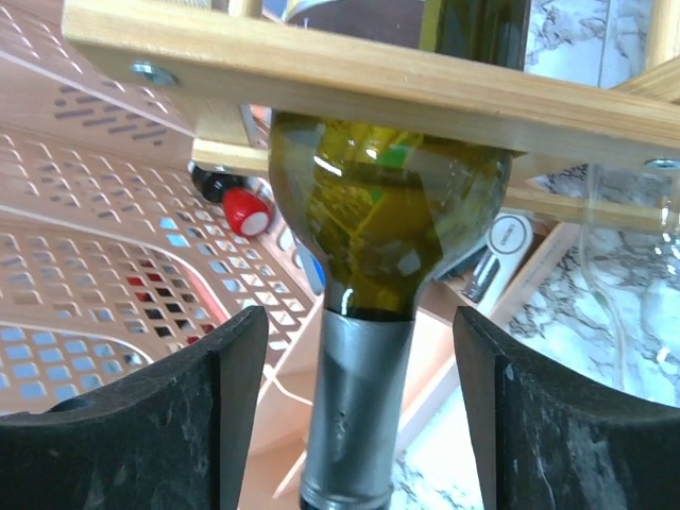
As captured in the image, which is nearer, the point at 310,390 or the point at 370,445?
the point at 370,445

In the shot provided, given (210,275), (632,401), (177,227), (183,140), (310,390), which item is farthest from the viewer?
(183,140)

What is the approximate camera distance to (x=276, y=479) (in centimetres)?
29.1

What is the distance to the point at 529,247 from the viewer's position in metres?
0.230

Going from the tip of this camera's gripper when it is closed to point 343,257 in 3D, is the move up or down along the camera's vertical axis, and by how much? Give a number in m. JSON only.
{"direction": "up", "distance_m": 0.019}

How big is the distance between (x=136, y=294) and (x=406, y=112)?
357 millimetres

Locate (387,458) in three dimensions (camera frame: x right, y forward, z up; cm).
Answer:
(1.4, 13.7, -6.1)

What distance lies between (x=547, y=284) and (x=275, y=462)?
19.7 centimetres

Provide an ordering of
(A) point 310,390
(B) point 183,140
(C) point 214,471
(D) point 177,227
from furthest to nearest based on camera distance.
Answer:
1. (B) point 183,140
2. (D) point 177,227
3. (A) point 310,390
4. (C) point 214,471

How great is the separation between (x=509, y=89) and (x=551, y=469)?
0.203 feet

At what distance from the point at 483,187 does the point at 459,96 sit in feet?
0.165

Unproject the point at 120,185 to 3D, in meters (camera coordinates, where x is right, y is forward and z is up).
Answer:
(-0.160, 0.352, 0.051)

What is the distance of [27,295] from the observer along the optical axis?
0.330m

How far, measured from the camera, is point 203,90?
8.8 centimetres

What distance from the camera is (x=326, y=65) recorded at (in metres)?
0.076

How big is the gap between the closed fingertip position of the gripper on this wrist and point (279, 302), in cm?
18.9

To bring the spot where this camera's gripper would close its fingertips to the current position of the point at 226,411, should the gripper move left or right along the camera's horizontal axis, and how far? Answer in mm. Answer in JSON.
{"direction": "left", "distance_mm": 34}

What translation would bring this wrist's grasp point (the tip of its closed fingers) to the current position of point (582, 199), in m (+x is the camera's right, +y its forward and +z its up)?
(0.097, 0.040, 0.044)

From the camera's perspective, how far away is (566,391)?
75mm

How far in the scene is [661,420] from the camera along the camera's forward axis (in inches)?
1.59

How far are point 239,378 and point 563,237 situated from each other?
17.8 cm

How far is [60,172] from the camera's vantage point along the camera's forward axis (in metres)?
0.324

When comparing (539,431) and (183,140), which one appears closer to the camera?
(539,431)

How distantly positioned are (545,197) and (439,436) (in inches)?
6.83

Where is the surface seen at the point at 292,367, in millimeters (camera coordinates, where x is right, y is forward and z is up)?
(-25, 256, -62)

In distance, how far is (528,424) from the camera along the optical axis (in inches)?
2.97

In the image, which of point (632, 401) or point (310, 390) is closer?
point (632, 401)
